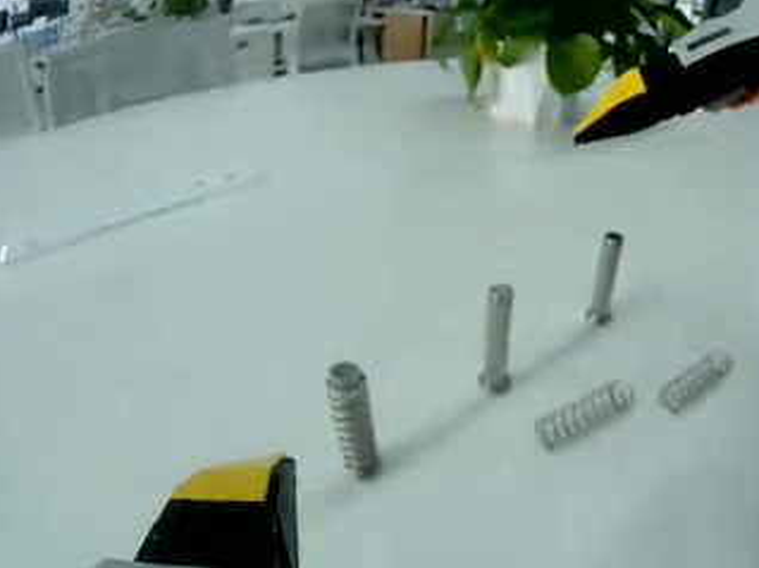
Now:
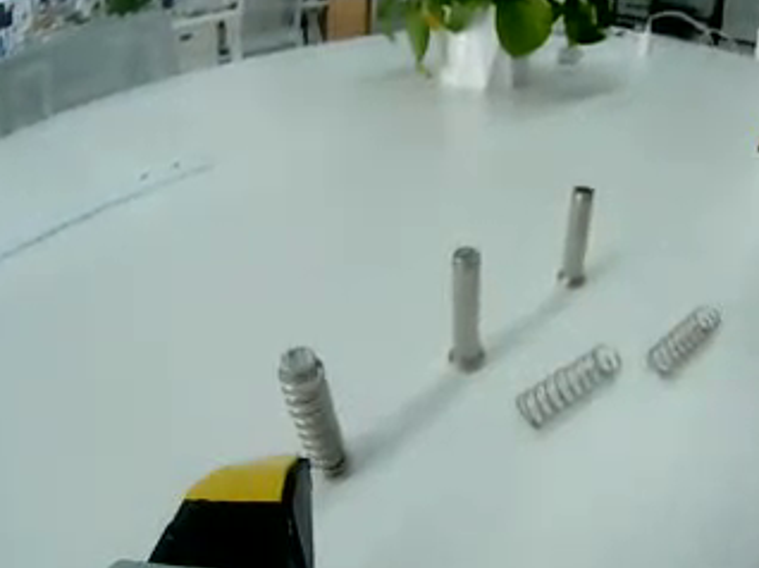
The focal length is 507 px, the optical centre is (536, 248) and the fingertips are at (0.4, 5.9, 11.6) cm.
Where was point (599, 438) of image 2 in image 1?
[612, 465]
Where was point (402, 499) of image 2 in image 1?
[423, 509]
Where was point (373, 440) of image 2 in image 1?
[401, 451]
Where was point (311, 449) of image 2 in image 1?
[346, 455]
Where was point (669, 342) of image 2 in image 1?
[681, 382]
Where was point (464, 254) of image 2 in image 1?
[498, 289]
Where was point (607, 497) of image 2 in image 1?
[610, 518]
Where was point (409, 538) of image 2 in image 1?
[425, 541]
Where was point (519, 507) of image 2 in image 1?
[529, 520]
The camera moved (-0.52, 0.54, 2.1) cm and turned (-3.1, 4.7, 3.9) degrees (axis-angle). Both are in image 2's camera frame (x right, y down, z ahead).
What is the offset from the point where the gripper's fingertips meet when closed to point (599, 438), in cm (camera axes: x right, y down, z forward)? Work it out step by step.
In image 1: (612, 465)
Lens distortion: too large to triangulate
Depth by eye ≈ 19.6 cm
Right of the camera ≈ 2.6 cm
Down from the camera ≈ 7.8 cm
From the fingertips = (right, down, depth) − fingertips = (2.6, 7.8, 19.6) − (0.4, 5.9, 11.6) = (2.2, 1.9, 8.0) cm
Would closing now pinch that exact spot? no
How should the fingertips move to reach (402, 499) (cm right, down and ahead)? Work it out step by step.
In image 1: (423, 509)
Lens distortion: too large to triangulate
Depth by eye ≈ 16.2 cm
Right of the camera ≈ -4.9 cm
Down from the camera ≈ 9.1 cm
From the fingertips = (right, down, depth) − fingertips = (-4.9, 9.1, 16.2) − (0.4, 5.9, 11.6) = (-5.3, 3.2, 4.6) cm
Would closing now pinch that exact spot? no
